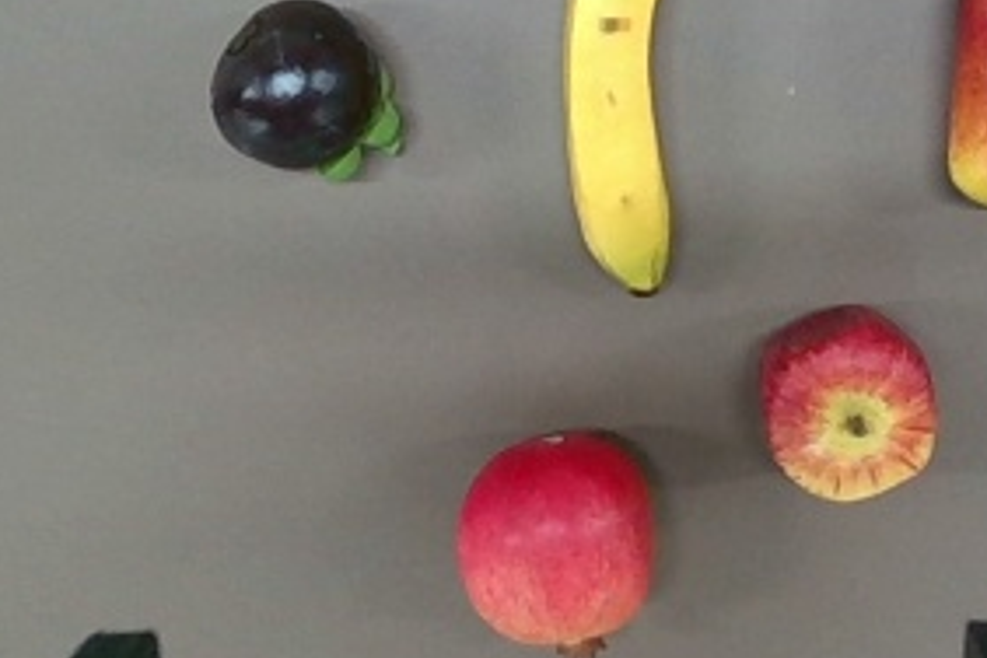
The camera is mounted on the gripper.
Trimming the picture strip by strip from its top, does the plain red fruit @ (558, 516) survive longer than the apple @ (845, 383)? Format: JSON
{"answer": "yes"}

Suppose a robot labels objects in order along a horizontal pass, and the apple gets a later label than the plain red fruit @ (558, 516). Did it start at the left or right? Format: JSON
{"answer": "left"}

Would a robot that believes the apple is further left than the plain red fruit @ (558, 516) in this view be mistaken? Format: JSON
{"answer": "yes"}

